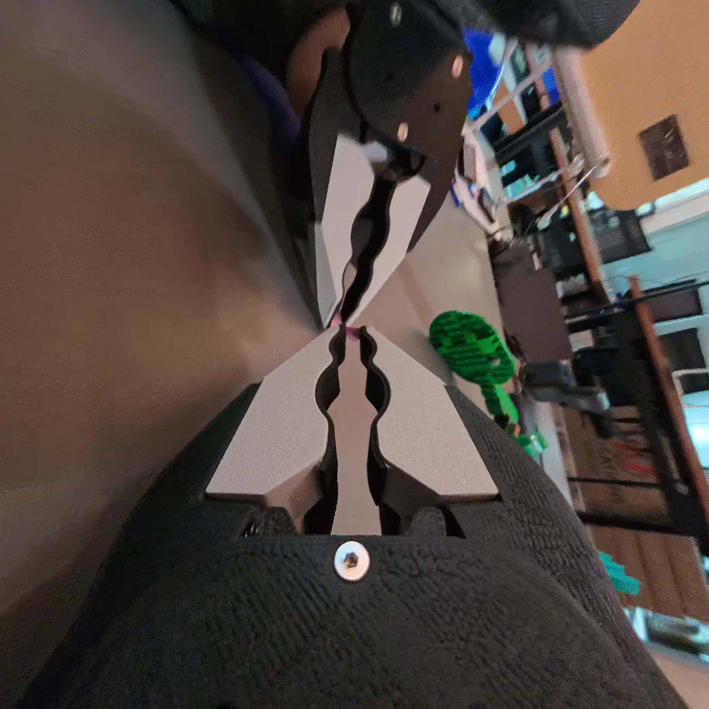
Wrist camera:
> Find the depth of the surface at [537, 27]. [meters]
0.101 meters.
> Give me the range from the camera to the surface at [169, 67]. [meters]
0.166 meters.
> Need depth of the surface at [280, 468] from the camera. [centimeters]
7.0 centimeters.
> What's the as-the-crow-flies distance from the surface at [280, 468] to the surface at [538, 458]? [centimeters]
41.2 centimeters.
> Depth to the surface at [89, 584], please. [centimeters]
10.1 centimeters.
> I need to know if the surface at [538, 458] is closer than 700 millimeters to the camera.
Yep.
